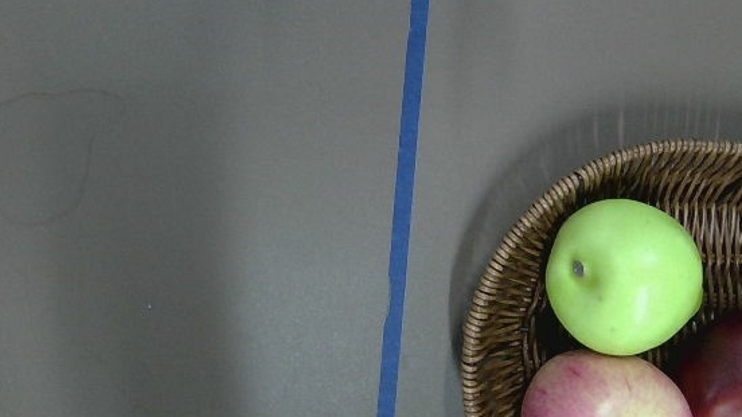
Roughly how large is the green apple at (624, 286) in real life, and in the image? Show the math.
Physical size: about 7.3 cm
Edges: (624, 199), (624, 354)
Size in pixels = 354 - 199 = 155 px
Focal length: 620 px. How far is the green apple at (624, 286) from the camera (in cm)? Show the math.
Distance = focal length * physical size / size in pixels = 620 * 7.3 / 155 = 29.2 cm
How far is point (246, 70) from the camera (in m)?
0.33
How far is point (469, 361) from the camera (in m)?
0.31
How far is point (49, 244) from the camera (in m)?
0.33
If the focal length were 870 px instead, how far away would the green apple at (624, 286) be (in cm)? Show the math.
Distance = focal length * physical size / size in pixels = 870 * 7.3 / 155 = 41.0 cm
